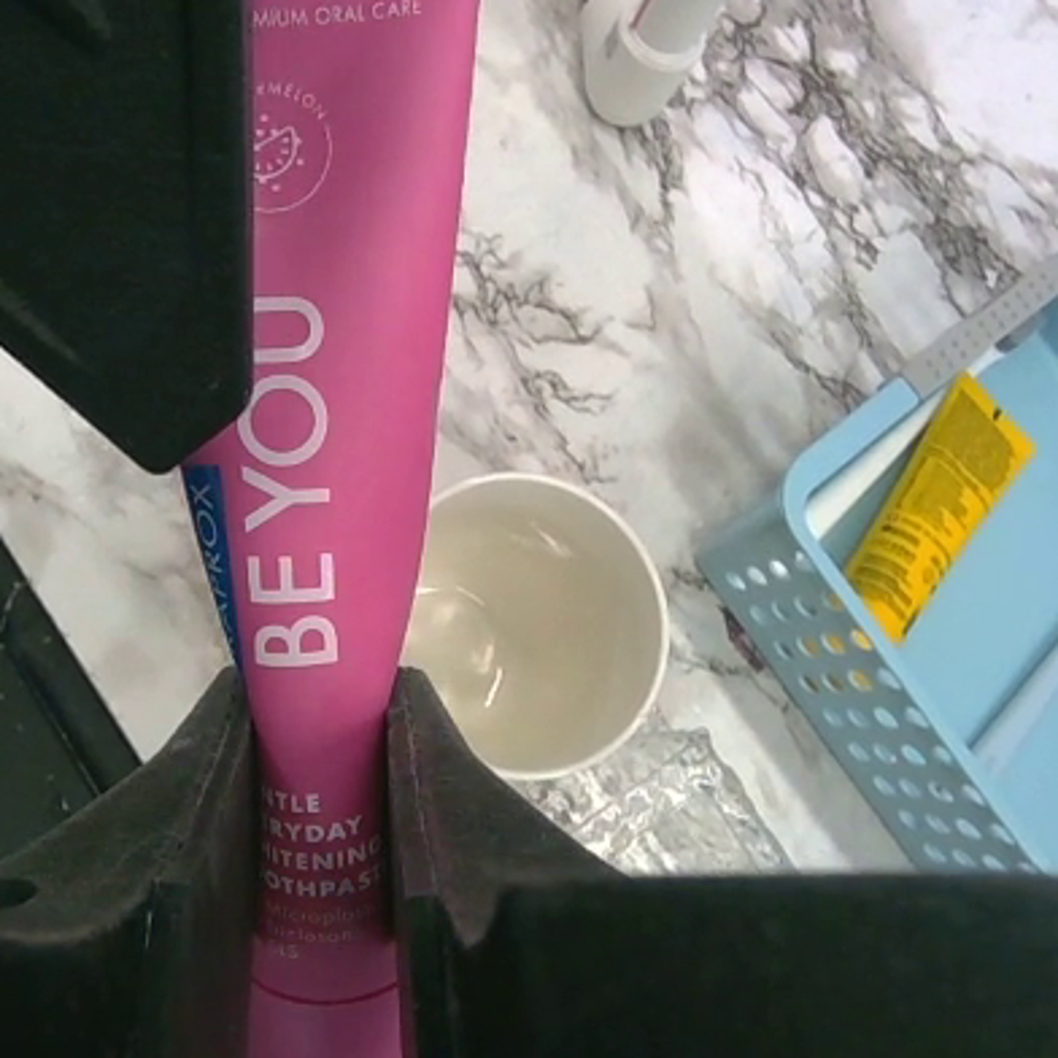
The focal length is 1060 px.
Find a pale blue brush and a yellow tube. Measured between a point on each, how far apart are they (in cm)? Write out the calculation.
Pale blue brush: pixel (1005, 732), depth: about 40.0 cm
Yellow tube: pixel (975, 449), depth: about 41.3 cm
Gap in the image plane: about 11.0 cm
Depth gap = 41.3 - 40.0 = 1.3 cm
Straight-line distance = sqrt(gap in the image plane^2 + depth gap^2) = sqrt(11.0^2 + 1.3^2) = 11.1 cm
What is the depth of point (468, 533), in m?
0.311
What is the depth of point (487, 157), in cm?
41.5
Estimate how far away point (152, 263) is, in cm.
8.6
